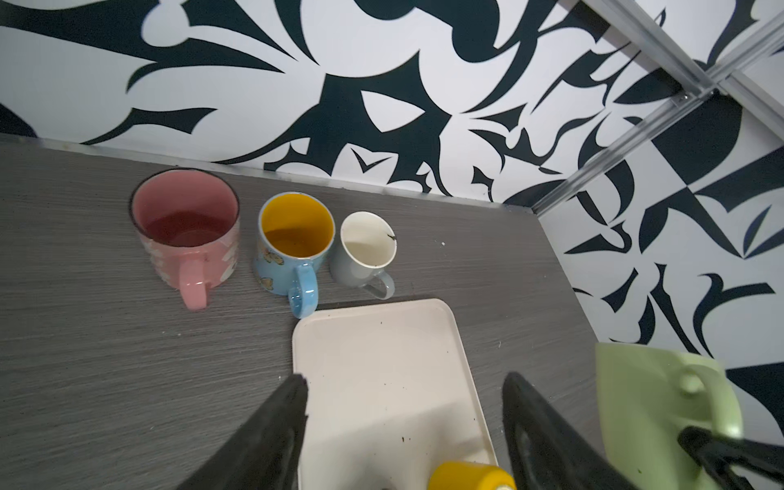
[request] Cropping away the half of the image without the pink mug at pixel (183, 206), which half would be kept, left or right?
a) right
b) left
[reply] b
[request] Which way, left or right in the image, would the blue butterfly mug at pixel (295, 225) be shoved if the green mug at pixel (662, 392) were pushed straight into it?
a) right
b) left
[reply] b
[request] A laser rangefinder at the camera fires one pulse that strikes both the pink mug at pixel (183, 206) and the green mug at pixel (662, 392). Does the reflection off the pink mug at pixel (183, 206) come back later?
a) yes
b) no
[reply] a
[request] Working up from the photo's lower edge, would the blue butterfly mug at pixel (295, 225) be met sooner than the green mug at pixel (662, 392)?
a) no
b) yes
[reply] a
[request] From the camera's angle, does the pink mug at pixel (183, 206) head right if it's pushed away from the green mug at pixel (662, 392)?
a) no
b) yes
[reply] a
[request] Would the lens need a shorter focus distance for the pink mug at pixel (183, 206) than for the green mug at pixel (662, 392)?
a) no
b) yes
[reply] a
